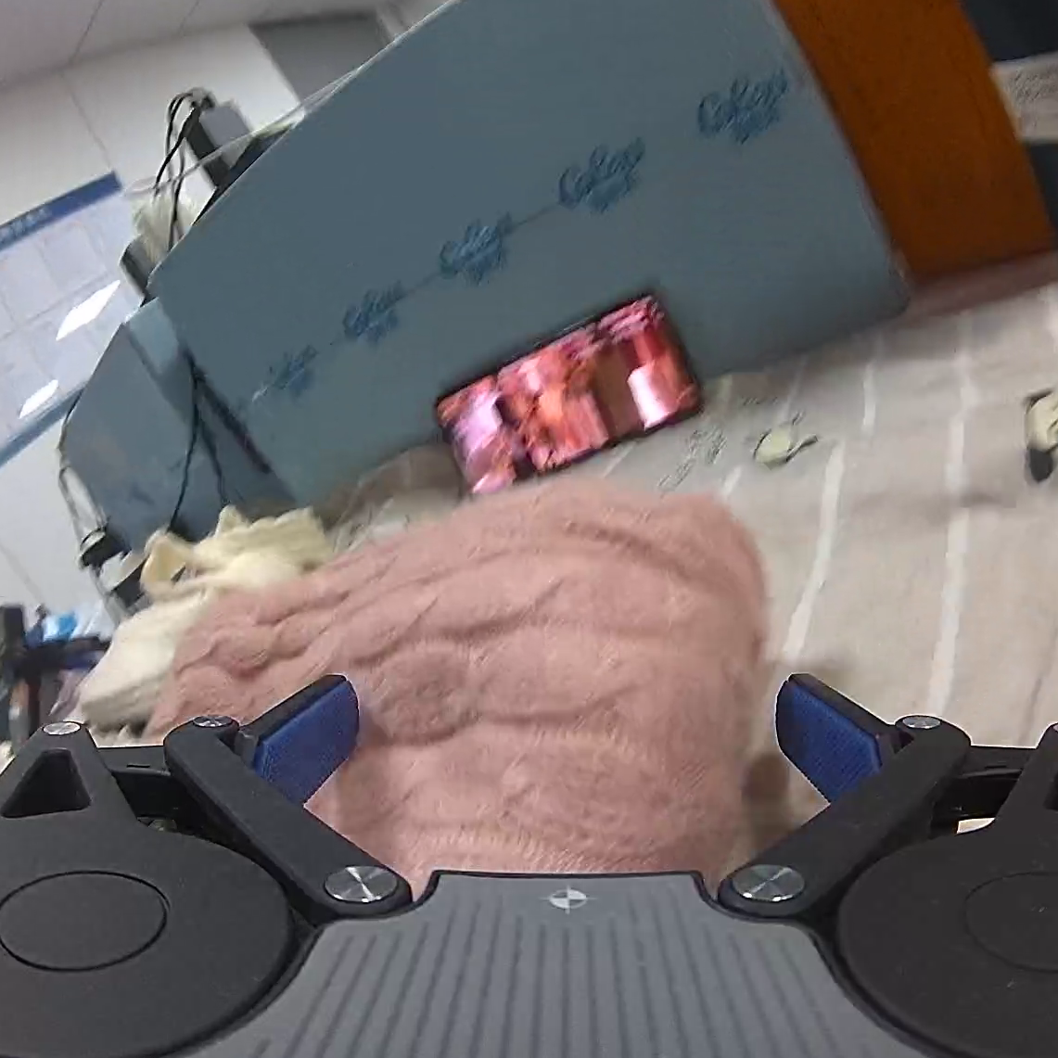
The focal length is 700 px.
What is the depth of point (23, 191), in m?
1.78
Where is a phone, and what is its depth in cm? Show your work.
Location: (614, 378)
Endpoints: (543, 344), (590, 454)
Size in the image = sqrt((590 - 543)^2 + (454 - 344)^2) = 120 px
Real size: about 7.2 cm
Depth = focal length * real size / size in the image = 700 * 7.2 / 120 = 42.0 cm
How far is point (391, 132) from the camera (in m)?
0.36
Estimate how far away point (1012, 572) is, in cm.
15.6
